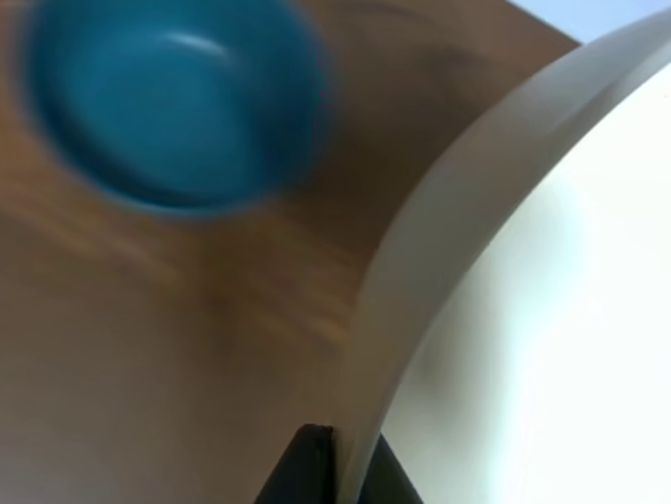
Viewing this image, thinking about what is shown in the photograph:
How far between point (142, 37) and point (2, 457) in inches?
10.42

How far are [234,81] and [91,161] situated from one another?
4.34 inches

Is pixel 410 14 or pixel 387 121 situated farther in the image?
pixel 410 14

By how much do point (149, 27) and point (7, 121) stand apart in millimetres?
107

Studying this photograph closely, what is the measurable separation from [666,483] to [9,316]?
0.311 metres

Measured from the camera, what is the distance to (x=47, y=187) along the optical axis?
332 mm

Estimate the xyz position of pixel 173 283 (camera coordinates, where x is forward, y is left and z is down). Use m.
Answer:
(0.341, 0.098, 0.019)

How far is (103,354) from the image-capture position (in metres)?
0.318

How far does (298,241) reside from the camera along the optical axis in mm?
377

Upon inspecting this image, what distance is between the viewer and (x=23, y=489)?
0.288m

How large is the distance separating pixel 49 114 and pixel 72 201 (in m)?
0.051

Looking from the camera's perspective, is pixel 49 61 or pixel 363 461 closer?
pixel 363 461

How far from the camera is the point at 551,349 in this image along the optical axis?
14.7cm

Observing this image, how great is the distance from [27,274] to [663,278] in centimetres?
30.9

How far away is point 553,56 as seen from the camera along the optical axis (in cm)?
50.4

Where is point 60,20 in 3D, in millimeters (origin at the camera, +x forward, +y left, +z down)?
(321, 158, -133)

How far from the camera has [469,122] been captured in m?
0.453

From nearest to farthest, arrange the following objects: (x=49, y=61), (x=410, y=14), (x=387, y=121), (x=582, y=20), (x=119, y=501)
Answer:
(x=119, y=501) < (x=49, y=61) < (x=387, y=121) < (x=410, y=14) < (x=582, y=20)

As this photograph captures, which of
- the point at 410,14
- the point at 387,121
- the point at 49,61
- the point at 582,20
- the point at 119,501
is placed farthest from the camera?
the point at 582,20

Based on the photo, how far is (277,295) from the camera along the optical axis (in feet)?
1.187

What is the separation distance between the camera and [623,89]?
7.4cm

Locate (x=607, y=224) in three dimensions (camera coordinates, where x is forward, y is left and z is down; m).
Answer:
(0.139, -0.066, -0.007)

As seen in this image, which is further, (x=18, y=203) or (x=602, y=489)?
(x=18, y=203)
